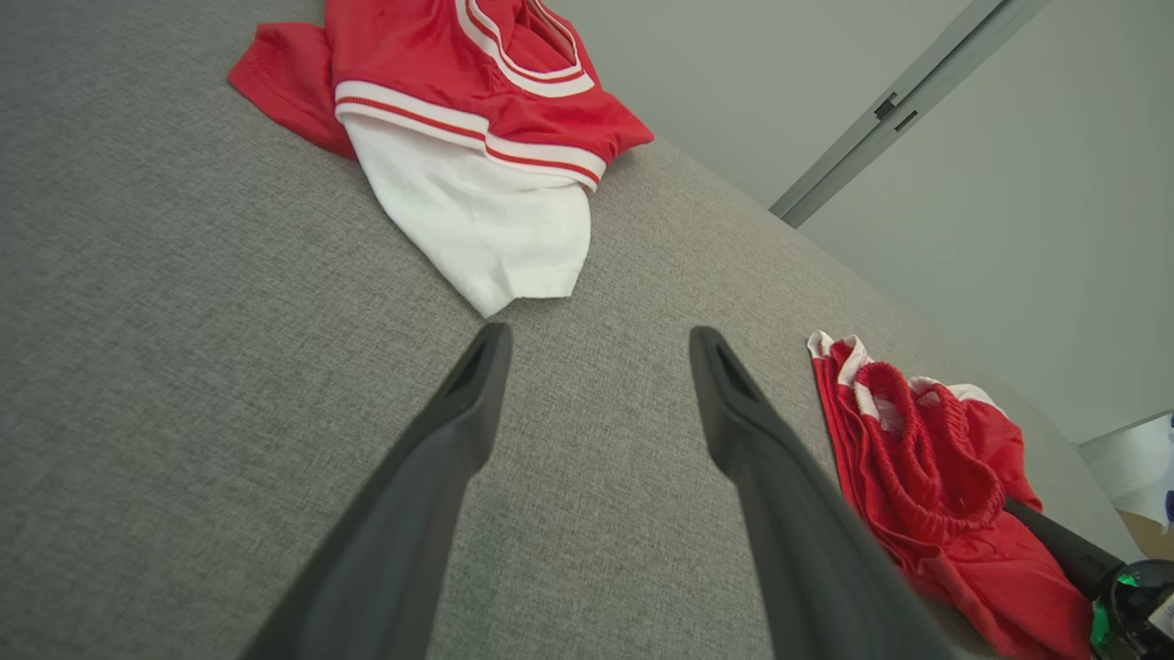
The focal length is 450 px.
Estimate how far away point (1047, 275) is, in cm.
68.2
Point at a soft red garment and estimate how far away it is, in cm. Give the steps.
Position in the image: (466, 70)
Endpoints: (246, 53), (618, 101)
Size in the image = √((618 − 246)² + (101 − 53)²) = 375 px
True size ≈ 19.0 cm
Distance from the camera = focal length × true size ÷ size in the image = 450 × 19.0 ÷ 375 = 22.8 cm
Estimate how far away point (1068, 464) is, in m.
0.443
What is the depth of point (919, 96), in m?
0.580
